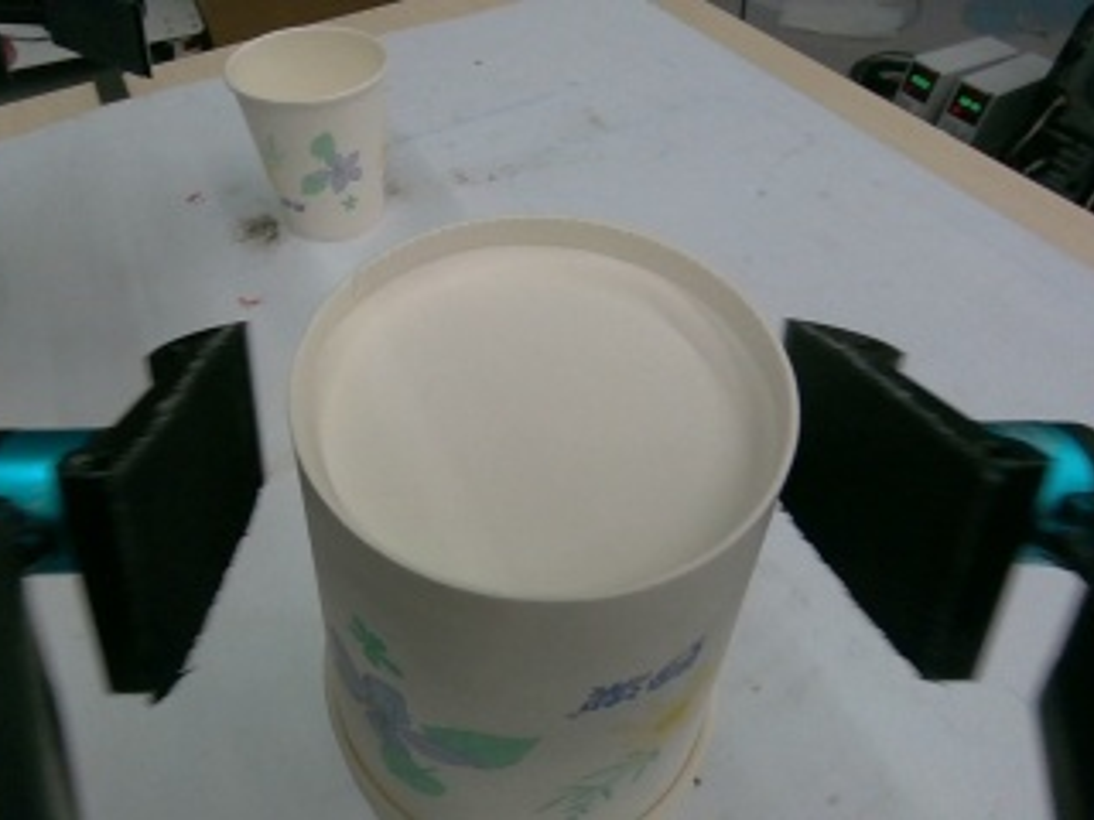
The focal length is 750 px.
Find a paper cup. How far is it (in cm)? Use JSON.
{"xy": [305, 73], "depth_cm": 35.6}
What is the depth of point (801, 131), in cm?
42.8
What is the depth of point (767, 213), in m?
0.380
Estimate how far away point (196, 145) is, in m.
0.440
